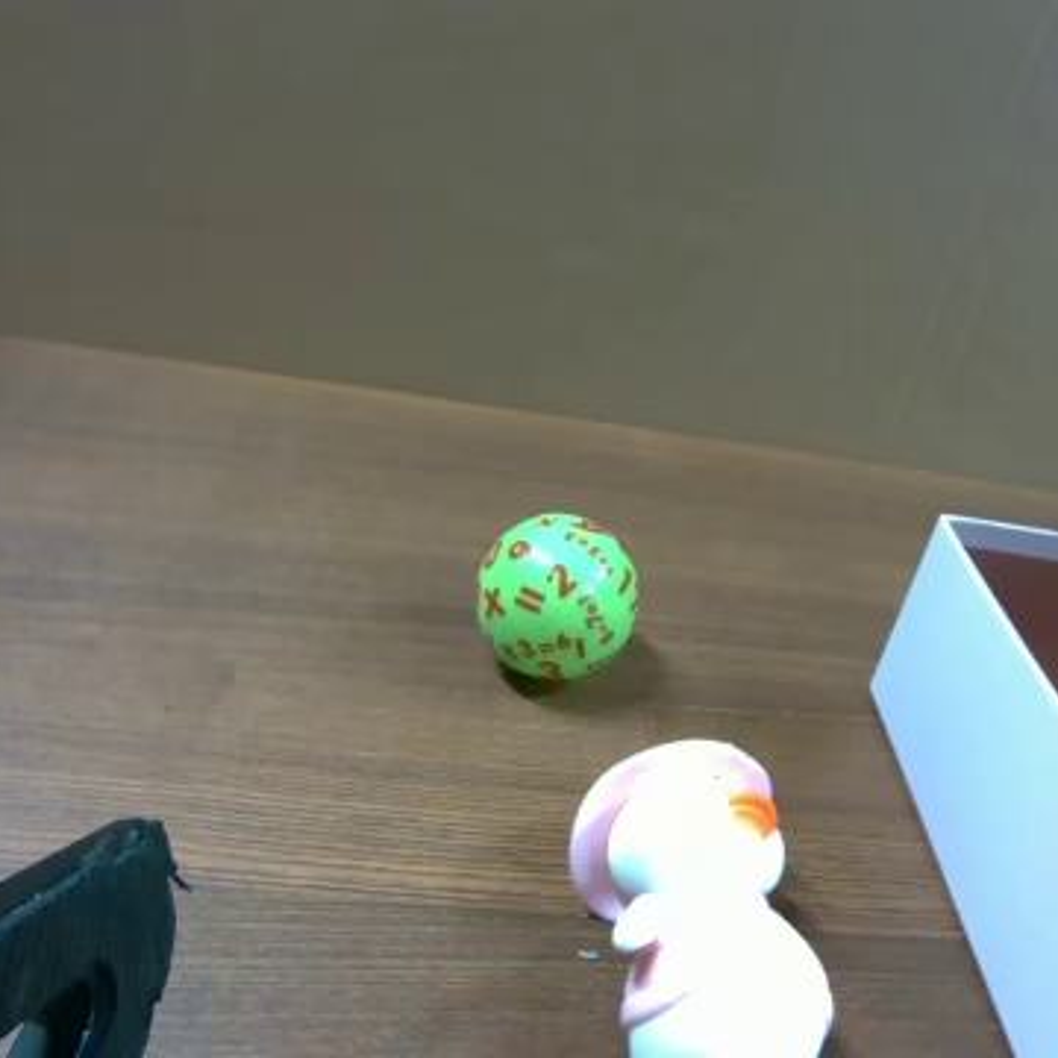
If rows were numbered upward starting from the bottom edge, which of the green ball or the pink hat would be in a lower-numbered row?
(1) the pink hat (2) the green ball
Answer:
(1)
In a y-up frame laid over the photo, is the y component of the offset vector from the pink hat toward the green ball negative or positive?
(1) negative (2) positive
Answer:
(2)
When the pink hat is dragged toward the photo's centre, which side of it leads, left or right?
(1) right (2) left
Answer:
(2)
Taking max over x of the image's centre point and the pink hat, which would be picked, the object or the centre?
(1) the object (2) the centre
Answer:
(1)
